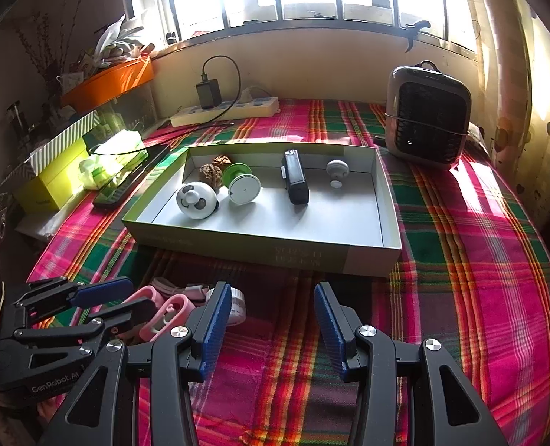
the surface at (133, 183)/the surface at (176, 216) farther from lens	the surface at (133, 183)
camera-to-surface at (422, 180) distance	0.241 m
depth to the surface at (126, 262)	0.198 m
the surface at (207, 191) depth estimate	0.229 m
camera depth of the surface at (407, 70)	0.197 m
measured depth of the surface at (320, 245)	0.147 m
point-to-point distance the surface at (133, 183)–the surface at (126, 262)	0.154 m
